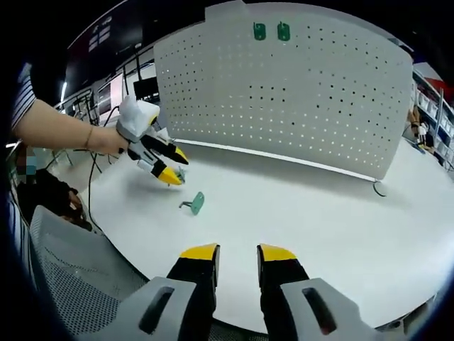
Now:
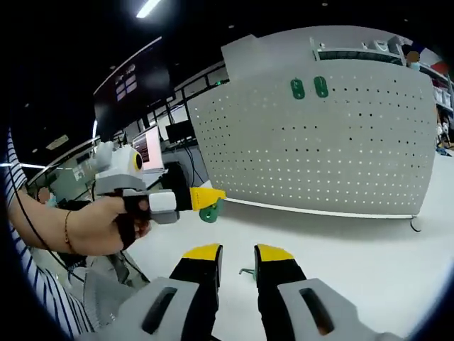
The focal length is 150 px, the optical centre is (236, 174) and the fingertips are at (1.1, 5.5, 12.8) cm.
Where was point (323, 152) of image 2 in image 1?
[285, 93]
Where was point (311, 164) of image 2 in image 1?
[273, 107]
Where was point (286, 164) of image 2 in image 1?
[249, 109]
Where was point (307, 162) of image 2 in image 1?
[269, 103]
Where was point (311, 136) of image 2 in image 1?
[270, 75]
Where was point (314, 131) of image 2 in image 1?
[275, 70]
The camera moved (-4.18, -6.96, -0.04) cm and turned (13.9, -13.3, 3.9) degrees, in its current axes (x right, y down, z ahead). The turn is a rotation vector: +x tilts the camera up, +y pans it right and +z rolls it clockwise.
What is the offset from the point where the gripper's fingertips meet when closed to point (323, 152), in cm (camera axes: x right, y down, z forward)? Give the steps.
In image 1: (285, 93)
Lens distortion: too large to triangulate
Estimated depth ≈ 28.7 cm
Right of the camera ≈ 19.3 cm
Down from the camera ≈ -4.8 cm
Offset = (right, down, depth) - fingertips = (19.3, -4.8, 28.7) - (1.1, 5.5, 12.8) = (18.2, -10.3, 15.9) cm
Between the fingers? no
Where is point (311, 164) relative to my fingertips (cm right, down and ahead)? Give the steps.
In image 1: (273, 107)
Lens distortion: too large to triangulate
Estimated depth ≈ 31.7 cm
Right of the camera ≈ 17.4 cm
Down from the camera ≈ -2.3 cm
Offset = (right, down, depth) - fingertips = (17.4, -2.3, 31.7) - (1.1, 5.5, 12.8) = (16.3, -7.8, 18.9) cm
Between the fingers? no
